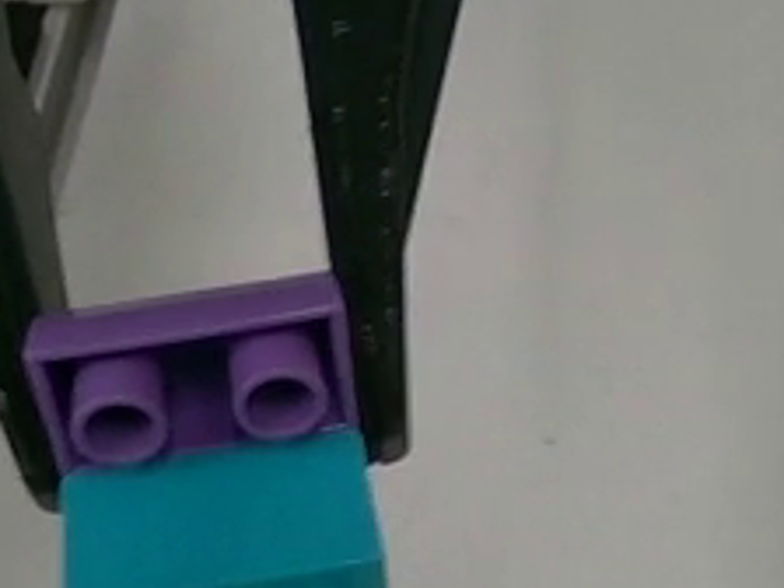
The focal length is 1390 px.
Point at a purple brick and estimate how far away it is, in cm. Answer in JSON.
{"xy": [243, 362], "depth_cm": 14.0}
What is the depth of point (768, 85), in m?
0.52
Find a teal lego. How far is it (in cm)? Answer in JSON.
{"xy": [222, 572], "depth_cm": 13.5}
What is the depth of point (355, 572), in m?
0.14
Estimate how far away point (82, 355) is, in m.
0.14
